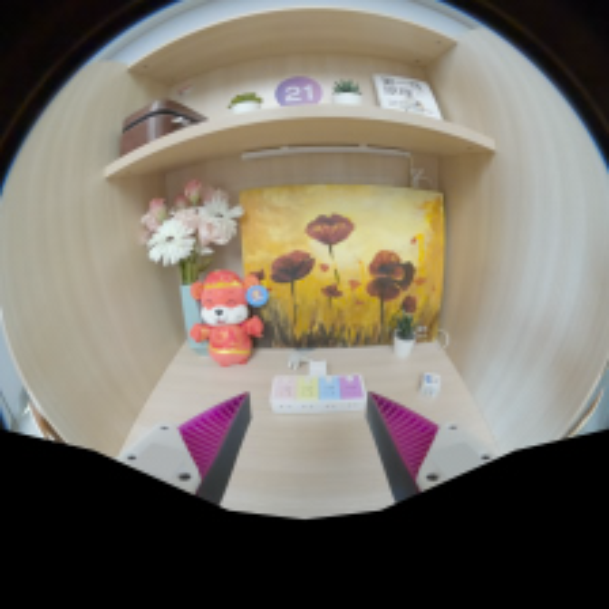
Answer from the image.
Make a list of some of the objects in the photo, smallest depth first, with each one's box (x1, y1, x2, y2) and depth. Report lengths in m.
small white cube: [419, 372, 440, 397]; 0.429 m
white pill organizer box: [269, 375, 367, 413]; 0.433 m
pink and white flower bouquet: [141, 179, 245, 285]; 0.441 m
small white cube: [310, 359, 326, 375]; 0.496 m
red plush bear toy: [190, 269, 264, 367]; 0.518 m
blue flower vase: [179, 285, 209, 356]; 0.540 m
yellow poppy flower painting: [239, 185, 446, 348]; 0.543 m
small potted plant: [392, 310, 416, 359]; 0.548 m

